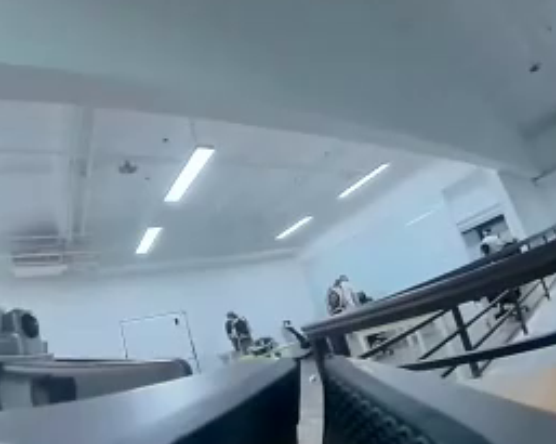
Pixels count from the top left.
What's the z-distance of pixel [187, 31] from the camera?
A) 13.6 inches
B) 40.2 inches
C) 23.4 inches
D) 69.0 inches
D) 69.0 inches
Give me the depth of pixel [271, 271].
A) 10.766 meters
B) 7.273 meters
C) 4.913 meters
B) 7.273 meters
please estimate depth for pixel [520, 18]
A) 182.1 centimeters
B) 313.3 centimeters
B) 313.3 centimeters
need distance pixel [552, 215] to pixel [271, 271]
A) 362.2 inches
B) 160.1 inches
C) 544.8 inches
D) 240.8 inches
D) 240.8 inches
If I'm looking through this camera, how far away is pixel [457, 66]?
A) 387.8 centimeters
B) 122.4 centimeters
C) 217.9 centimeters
A) 387.8 centimeters
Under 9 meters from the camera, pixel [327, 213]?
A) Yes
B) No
A) Yes
